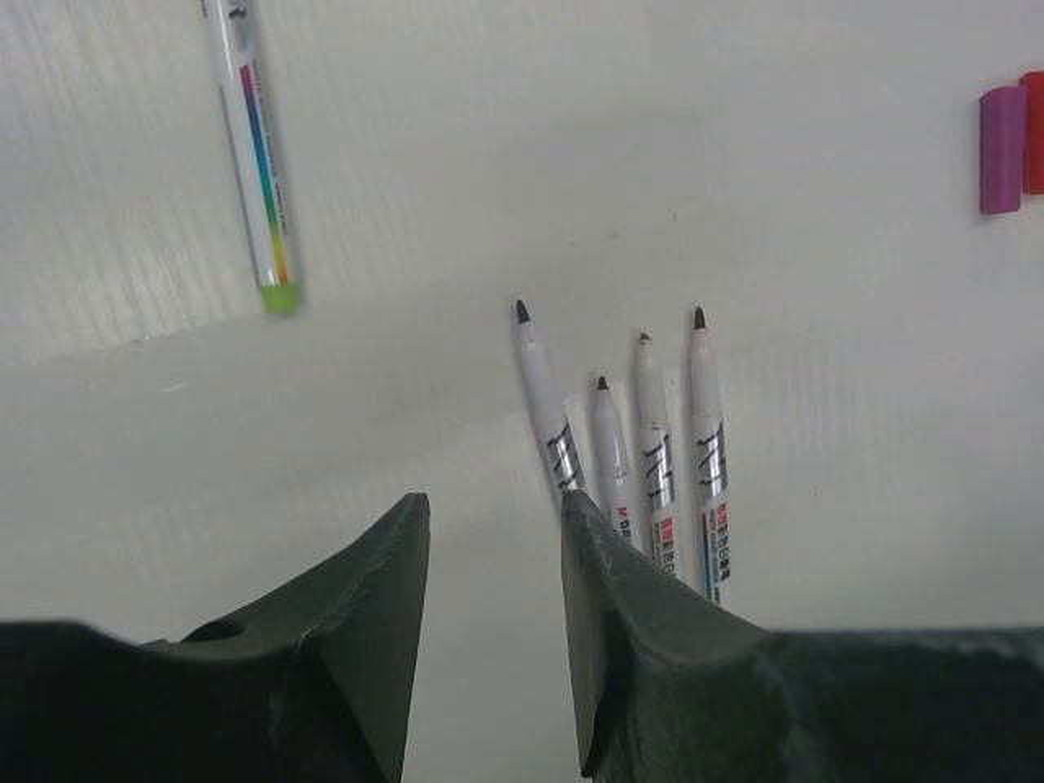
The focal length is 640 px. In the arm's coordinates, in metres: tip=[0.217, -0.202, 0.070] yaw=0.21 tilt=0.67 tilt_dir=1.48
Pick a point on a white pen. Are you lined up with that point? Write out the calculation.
White pen: at (548, 416)
Where the gripper would land if lowered straight down: (462, 441)
Error right in the picture ≈ 0.027 m
Error up in the picture ≈ 0.008 m
Picture right, in the arm's axes = (cos(yaw), sin(yaw)) = (cos(0.21), sin(0.21)) = (0.978, 0.208)
Picture up, in the arm's axes = (-sin(yaw), cos(yaw)) = (-0.208, 0.978)
Move = error right × picture right + error up × picture up = 0.027 × (0.978, 0.208) + 0.008 × (-0.208, 0.978) = (0.025, 0.013) m
Target = tip + move = (0.217, -0.202) + (0.025, 0.013) = (0.242, -0.189) m
Length of the move = √(0.025² + 0.013²) = 0.028 m
Lined up (within 0.02 m)? 0.028 ≥ 0.02, so no
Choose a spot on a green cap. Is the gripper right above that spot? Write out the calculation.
Green cap: at (281, 300)
Where the gripper would land if lowered straight down: (462, 441)
Error right in the picture ≈ -0.050 m
Error up in the picture ≈ 0.044 m
Picture right, in the arm's axes = (cos(yaw), sin(yaw)) = (cos(0.21), sin(0.21)) = (0.978, 0.208)
Picture up, in the arm's axes = (-sin(yaw), cos(yaw)) = (-0.208, 0.978)
Move = error right × picture right + error up × picture up = -0.050 × (0.978, 0.208) + 0.044 × (-0.208, 0.978) = (-0.058, 0.033) m
Target = tip + move = (0.217, -0.202) + (-0.058, 0.033) = (0.159, -0.169) m
Length of the move = √((-0.058)² + 0.033²) = 0.067 m
Lined up (within 0.02 m)? 0.067 ≥ 0.02, so no
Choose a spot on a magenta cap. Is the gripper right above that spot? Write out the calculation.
Magenta cap: at (1002, 106)
Where the gripper would land if lowered straight down: (462, 441)
Error right in the picture ≈ 0.183 m
Error up in the picture ≈ 0.108 m
Picture right, in the arm's axes = (cos(yaw), sin(yaw)) = (cos(0.21), sin(0.21)) = (0.978, 0.208)
Picture up, in the arm's axes = (-sin(yaw), cos(yaw)) = (-0.208, 0.978)
Move = error right × picture right + error up × picture up = 0.183 × (0.978, 0.208) + 0.108 × (-0.208, 0.978) = (0.157, 0.144) m
Target = tip + move = (0.217, -0.202) + (0.157, 0.144) = (0.374, -0.058) m
Length of the move = √(0.157² + 0.144²) = 0.213 m
Lined up (within 0.02 m)? 0.213 ≥ 0.02, so no
